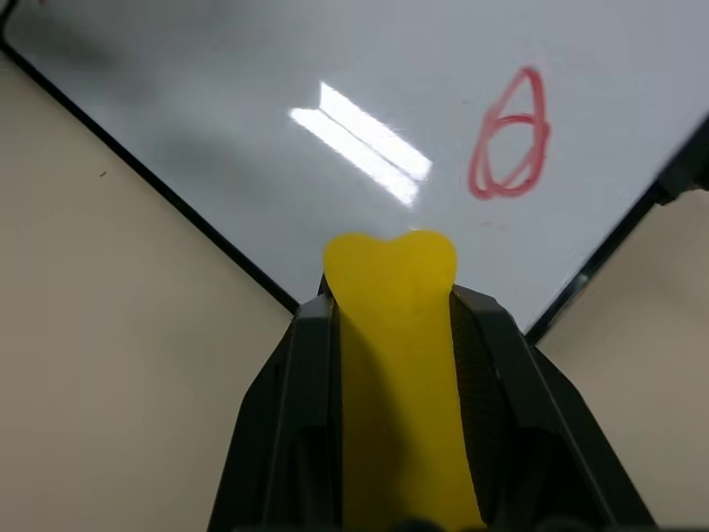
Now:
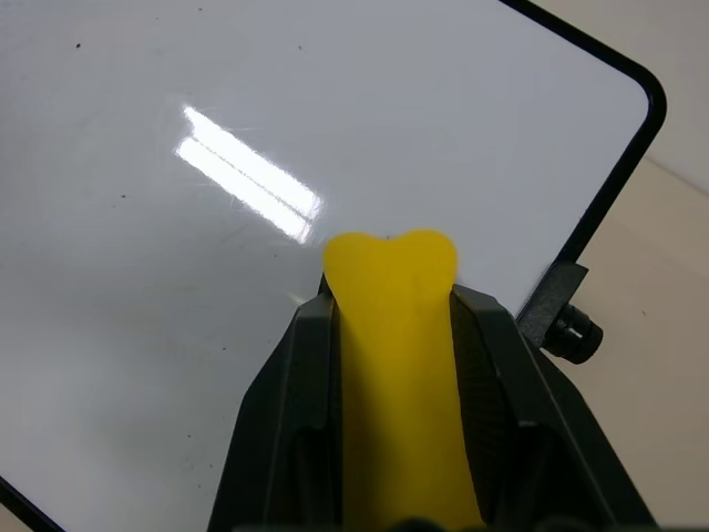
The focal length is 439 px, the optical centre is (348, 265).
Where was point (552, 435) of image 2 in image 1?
on the gripper
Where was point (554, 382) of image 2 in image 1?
on the gripper
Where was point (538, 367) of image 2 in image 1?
on the gripper
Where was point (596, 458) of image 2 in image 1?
on the gripper
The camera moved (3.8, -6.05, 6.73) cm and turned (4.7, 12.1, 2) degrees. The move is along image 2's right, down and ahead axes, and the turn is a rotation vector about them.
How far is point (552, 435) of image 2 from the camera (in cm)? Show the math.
In image 1: it moves with the camera, so can't triangulate
Estimated depth ≈ 6.1 cm
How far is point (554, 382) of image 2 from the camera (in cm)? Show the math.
In image 1: it moves with the camera, so can't triangulate
Estimated depth ≈ 6.7 cm
